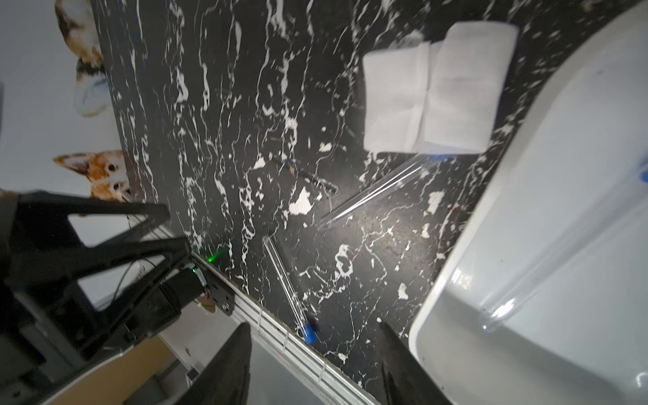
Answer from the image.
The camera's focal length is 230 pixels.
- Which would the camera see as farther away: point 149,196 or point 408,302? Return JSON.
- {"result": "point 149,196"}
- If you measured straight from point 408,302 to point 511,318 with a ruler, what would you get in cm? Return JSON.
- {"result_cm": 8.5}
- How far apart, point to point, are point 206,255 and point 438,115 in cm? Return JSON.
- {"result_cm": 43.6}
